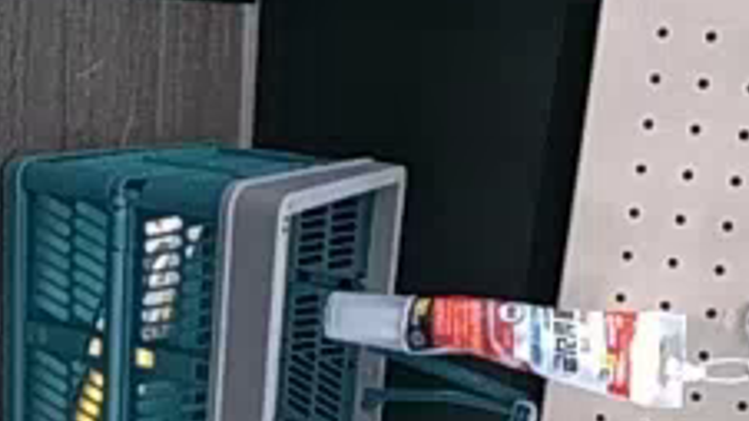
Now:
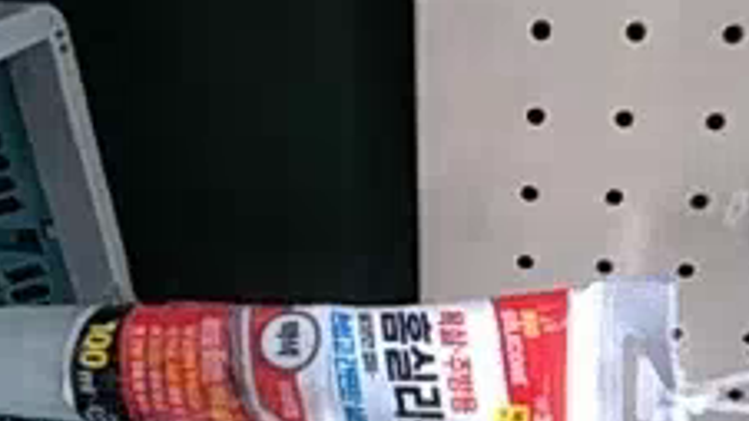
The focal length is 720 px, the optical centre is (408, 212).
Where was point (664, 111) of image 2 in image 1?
[693, 261]
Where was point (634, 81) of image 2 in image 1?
[678, 244]
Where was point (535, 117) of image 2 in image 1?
[626, 256]
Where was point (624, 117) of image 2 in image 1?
[673, 261]
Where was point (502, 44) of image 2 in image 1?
[614, 217]
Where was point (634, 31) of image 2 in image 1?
[679, 219]
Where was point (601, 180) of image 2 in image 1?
[659, 295]
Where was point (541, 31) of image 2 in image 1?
[634, 214]
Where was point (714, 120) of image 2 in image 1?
[718, 269]
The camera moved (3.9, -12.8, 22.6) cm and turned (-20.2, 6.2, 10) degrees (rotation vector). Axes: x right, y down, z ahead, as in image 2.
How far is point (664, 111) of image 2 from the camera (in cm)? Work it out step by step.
Same point in image 1: (693, 261)
Lens distortion: small
Without the rotation = (693, 261) rotated by (20.2, -6.2, -10) degrees = (599, -40)
Disparity in y = -40 − 111 = -151 px
Pixels from centre = -40 − 212 = -252 px
Depth = (focal length × move down − pixels from centre × move ahead) ÷ disparity = (720 × (-12.8) − (-252) × 22.6) ÷ (-151) = (-9216 − (-5695.2)) ÷ (-151) = -3520.8 ÷ (-151) = 23.3 cm
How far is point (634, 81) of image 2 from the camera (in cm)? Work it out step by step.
Same point in image 1: (678, 244)
Lens distortion: small
Without the rotation = (678, 244) rotated by (20.2, -6.2, -10) degrees = (584, -56)
Disparity in y = -56 − 81 = -137 px
Pixels from centre = -56 − 212 = -268 px
Depth = (focal length × move down − pixels from centre × move ahead) ÷ disparity = (720 × (-12.8) − (-268) × 22.6) ÷ (-137) = (-9216 − (-6056.8)) ÷ (-137) = -3159.2 ÷ (-137) = 23.1 cm
